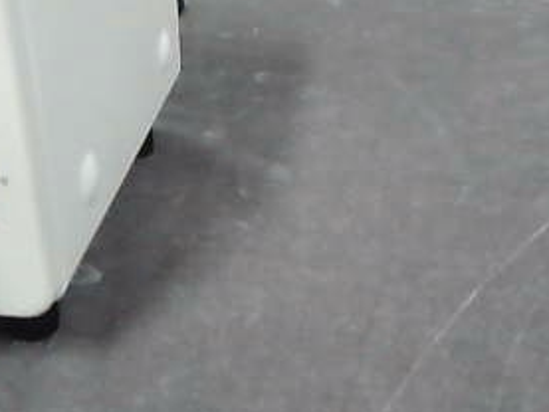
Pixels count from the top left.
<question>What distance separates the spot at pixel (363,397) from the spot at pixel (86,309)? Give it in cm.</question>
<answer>11.1 centimetres.</answer>
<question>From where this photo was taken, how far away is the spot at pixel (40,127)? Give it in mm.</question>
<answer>264 millimetres.</answer>
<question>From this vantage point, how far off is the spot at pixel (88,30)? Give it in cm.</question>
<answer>30.2 centimetres.</answer>
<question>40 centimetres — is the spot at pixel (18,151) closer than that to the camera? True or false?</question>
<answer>True.</answer>
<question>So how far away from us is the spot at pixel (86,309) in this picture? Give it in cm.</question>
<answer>33.8 centimetres.</answer>
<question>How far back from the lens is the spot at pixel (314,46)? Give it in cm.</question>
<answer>58.1 centimetres.</answer>
